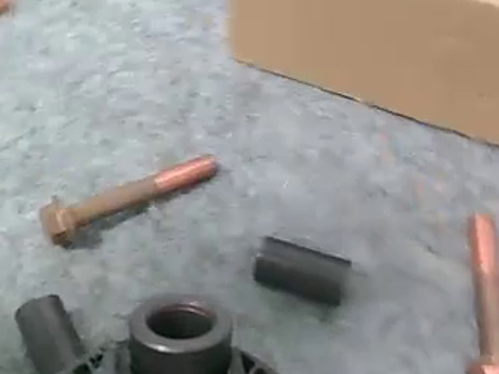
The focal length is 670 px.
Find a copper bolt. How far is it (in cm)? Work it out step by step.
Location: (61, 221)
Opposite edges: (45, 227), (203, 156)
Size in the image = sqrt((203 - 45)^2 + (227 - 156)^2) = 173 px
Physical size: about 7.2 cm
Depth = focal length * physical size / size in the image = 670 * 7.2 / 173 = 27.9 cm
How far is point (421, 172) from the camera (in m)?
0.286
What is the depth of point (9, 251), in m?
0.265
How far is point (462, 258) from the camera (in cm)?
26.4
